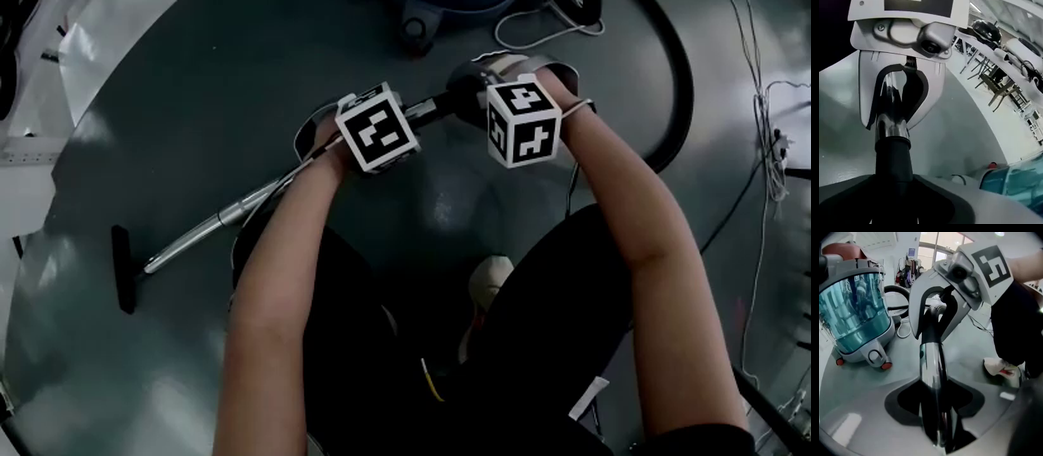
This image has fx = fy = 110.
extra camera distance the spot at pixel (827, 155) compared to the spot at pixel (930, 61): 4.9 cm
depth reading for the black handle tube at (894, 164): 9.0 cm
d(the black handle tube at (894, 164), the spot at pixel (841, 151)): 22.4 cm
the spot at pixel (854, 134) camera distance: 24.2 cm
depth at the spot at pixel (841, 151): 19.5 cm
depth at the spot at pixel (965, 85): 139.1 cm
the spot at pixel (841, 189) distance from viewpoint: 4.3 cm
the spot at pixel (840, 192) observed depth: 4.1 cm
